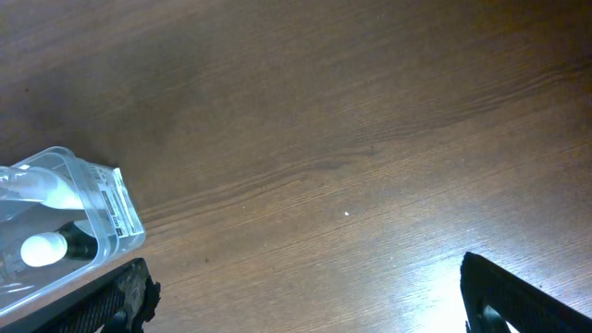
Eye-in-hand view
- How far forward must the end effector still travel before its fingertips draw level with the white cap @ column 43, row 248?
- approx. 0.150 metres
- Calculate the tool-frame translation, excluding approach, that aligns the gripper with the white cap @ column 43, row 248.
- left: 0.237 metres; down: 0.117 metres
